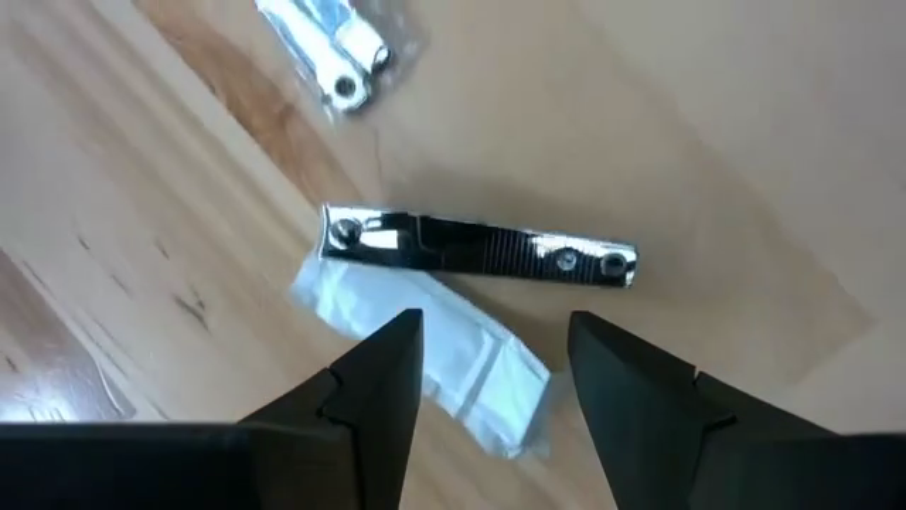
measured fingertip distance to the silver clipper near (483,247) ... 2.4 centimetres
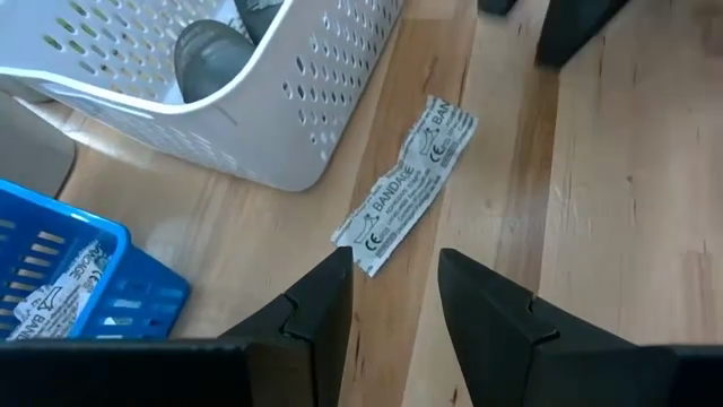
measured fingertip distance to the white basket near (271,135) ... 6.9 centimetres
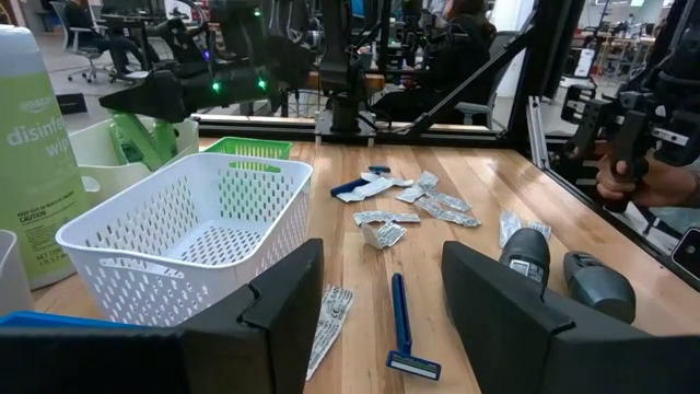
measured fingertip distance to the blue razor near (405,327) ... 18.4 centimetres
